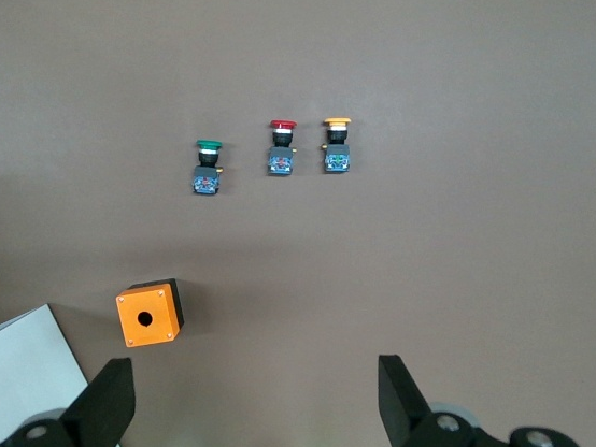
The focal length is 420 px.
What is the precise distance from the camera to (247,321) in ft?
2.200

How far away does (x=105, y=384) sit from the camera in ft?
0.429

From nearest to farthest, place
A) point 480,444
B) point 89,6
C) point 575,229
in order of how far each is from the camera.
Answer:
point 480,444 → point 89,6 → point 575,229

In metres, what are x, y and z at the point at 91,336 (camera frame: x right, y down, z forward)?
(-0.335, 0.185, 0.667)

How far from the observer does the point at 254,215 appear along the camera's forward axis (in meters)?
0.646

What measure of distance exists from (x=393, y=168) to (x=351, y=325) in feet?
0.844

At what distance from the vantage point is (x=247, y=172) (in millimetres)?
636

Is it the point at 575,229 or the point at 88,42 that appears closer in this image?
the point at 88,42

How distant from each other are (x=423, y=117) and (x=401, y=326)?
32.9 cm

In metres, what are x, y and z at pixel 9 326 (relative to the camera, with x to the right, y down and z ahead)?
(-0.393, 0.140, 0.552)

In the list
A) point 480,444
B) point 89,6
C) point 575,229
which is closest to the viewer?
point 480,444

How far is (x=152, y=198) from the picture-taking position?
0.637 metres

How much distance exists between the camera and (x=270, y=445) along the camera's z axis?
0.704m

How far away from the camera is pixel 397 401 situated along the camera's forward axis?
0.127m

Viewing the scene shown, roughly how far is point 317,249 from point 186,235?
20.6cm

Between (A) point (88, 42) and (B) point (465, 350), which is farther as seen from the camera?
(B) point (465, 350)

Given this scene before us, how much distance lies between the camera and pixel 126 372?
0.154 meters

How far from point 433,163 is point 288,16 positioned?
12.15 inches

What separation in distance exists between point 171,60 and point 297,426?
618mm

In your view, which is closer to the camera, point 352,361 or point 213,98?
point 213,98

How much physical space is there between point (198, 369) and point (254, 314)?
0.132m

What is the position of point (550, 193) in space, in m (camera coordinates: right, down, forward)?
(0.389, -0.046, 0.651)

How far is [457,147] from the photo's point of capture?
638 millimetres
